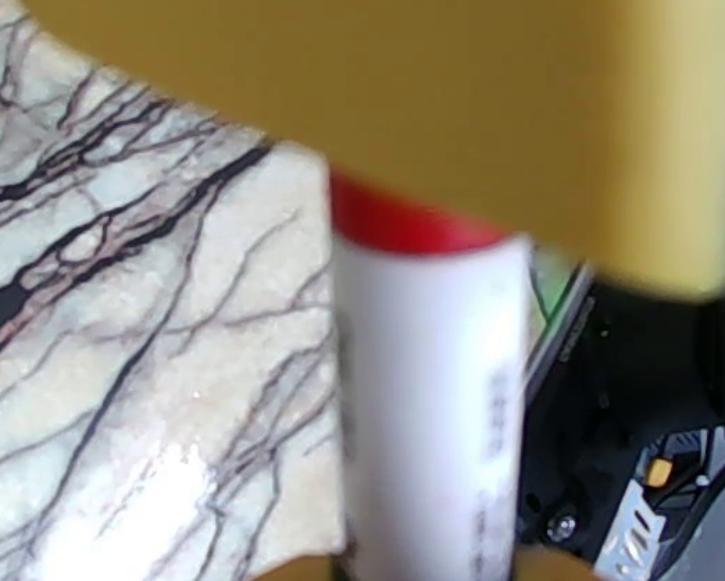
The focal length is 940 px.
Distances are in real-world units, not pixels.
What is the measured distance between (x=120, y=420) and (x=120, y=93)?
4.09 inches

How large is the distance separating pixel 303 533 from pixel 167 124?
0.471 ft

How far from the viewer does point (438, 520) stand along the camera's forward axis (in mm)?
75

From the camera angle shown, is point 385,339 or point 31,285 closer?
point 385,339

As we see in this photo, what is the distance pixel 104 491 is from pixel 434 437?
0.700ft

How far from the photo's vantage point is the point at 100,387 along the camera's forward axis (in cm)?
26.8

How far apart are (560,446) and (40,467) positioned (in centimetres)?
22.2

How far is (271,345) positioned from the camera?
312mm

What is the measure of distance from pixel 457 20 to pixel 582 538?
383 millimetres

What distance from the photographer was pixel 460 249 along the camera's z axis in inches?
2.58

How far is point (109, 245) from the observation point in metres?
0.279

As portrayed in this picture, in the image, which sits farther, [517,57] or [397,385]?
[397,385]

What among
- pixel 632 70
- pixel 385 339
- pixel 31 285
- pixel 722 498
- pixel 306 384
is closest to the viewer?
pixel 632 70

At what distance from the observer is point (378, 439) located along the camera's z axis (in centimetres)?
7.3

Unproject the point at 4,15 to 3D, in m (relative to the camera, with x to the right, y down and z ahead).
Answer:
(-0.113, -0.081, 0.264)

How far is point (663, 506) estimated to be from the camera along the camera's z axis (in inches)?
17.62

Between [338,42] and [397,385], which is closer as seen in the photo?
[338,42]

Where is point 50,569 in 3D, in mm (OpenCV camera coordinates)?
(-89, 82, 246)

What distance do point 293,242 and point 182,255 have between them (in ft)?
0.152

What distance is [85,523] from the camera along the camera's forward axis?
0.256 metres

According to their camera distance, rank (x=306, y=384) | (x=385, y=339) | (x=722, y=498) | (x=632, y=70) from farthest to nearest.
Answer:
(x=722, y=498) → (x=306, y=384) → (x=385, y=339) → (x=632, y=70)

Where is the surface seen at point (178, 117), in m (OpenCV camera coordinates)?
(-0.062, -0.057, 0.303)

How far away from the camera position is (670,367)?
382mm
